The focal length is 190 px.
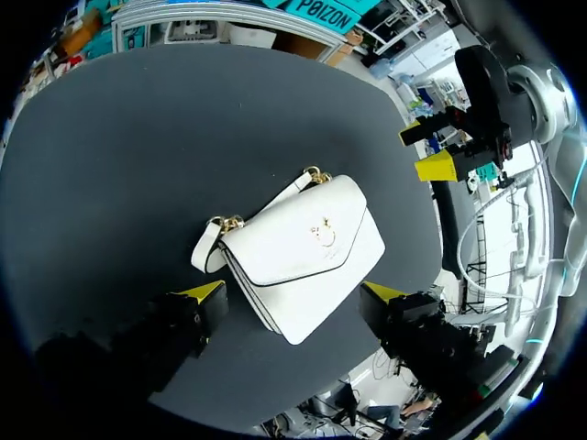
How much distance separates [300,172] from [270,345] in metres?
0.247

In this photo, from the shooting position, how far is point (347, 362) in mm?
269

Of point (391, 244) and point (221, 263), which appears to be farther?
point (391, 244)

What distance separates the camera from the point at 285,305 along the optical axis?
0.174 m

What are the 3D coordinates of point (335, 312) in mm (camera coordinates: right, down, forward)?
(65, 146, 273)

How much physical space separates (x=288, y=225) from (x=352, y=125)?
1.031ft

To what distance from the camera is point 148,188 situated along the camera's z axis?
17.6 centimetres

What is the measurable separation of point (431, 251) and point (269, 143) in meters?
0.561

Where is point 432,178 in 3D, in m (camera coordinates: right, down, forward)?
(0.127, -0.037, 0.142)

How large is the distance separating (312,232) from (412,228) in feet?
1.203

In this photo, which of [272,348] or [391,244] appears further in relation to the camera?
[391,244]

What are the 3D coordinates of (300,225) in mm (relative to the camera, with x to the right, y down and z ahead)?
(7, 7, 202)

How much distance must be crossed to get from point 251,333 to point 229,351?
0.039m

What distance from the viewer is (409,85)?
283.3cm

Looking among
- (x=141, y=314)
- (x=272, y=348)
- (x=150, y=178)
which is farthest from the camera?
(x=272, y=348)

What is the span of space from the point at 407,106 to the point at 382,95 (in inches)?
137.47

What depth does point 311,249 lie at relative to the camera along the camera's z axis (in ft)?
0.660

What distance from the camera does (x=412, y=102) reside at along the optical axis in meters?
2.713

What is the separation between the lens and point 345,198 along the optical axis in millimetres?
244

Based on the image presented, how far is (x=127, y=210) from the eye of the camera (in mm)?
159

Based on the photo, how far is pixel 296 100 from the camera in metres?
0.312

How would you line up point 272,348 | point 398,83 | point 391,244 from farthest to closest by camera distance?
1. point 398,83
2. point 391,244
3. point 272,348

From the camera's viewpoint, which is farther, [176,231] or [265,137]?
[265,137]
